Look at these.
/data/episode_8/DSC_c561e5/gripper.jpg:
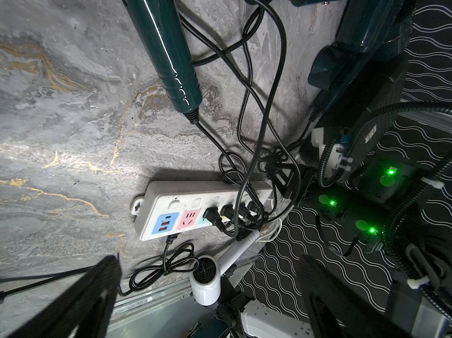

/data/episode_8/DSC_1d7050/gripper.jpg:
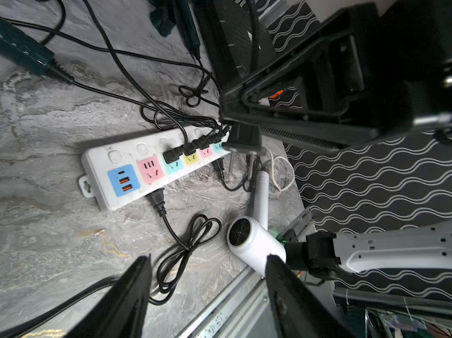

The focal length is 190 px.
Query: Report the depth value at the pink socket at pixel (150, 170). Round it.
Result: 27 centimetres
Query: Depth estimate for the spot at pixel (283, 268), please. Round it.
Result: 8 centimetres
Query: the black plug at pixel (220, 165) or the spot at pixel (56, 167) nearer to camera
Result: the spot at pixel (56, 167)
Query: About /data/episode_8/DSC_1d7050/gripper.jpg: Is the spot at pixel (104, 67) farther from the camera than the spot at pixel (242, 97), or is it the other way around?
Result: the spot at pixel (104, 67)
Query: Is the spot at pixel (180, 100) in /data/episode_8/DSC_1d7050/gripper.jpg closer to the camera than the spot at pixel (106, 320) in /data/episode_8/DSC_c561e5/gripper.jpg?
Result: nope
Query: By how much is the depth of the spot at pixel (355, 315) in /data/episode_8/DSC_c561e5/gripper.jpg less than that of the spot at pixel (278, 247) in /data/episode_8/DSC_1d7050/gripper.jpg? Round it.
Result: 34 centimetres
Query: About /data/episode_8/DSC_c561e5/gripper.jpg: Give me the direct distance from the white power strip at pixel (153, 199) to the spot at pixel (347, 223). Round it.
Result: 31 centimetres
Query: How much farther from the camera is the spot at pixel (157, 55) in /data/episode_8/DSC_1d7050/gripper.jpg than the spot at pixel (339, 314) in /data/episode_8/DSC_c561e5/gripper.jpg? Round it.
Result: 30 centimetres
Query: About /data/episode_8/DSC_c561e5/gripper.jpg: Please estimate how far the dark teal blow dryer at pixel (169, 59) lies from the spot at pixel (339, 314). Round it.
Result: 17 centimetres
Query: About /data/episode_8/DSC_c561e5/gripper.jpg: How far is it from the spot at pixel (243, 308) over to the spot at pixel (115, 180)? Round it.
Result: 53 centimetres
